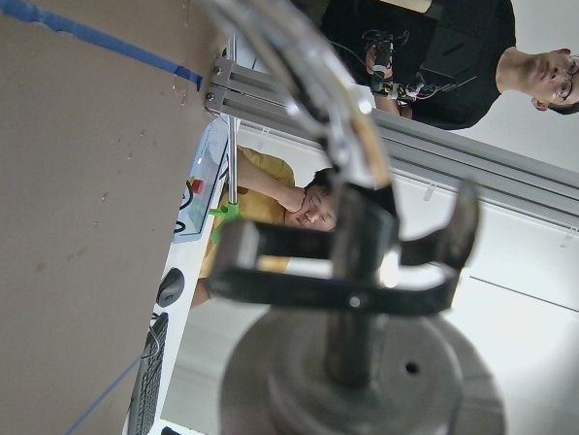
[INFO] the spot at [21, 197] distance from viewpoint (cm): 28.7
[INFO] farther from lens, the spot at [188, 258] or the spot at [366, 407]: spot at [188, 258]
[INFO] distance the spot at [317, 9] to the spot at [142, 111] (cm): 119.1
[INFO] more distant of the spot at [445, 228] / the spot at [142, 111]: spot at [142, 111]
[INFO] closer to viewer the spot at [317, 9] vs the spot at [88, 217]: spot at [88, 217]
